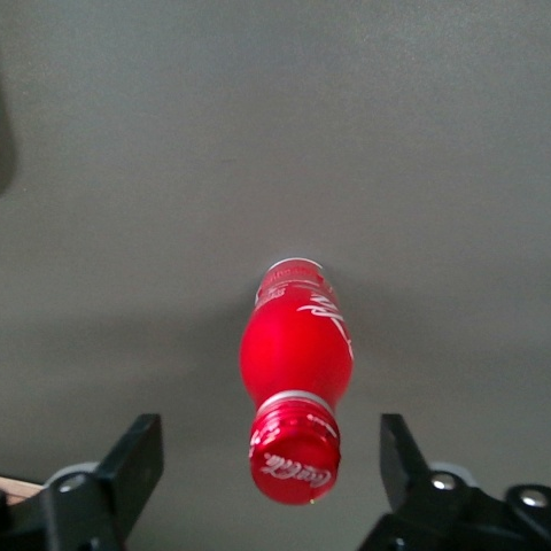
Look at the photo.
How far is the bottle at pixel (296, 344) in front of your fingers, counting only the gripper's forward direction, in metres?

0.009 m.

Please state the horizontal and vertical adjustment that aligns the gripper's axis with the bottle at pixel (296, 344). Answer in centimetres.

Right by 1.1 cm / up by 2.8 cm.

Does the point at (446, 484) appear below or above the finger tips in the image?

Below.

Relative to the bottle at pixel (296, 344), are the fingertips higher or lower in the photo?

Lower.

